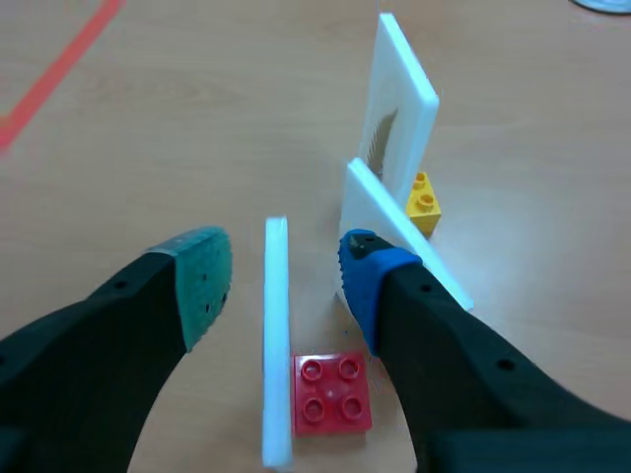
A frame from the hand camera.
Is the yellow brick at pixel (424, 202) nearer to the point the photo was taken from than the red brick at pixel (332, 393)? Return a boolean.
False

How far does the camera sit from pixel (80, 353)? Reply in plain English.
It's 64 mm away.

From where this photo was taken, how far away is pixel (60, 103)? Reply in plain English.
About 308 mm from the camera.

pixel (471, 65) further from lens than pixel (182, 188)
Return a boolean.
True

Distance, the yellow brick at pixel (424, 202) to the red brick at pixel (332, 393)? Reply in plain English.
Roughly 116 mm.

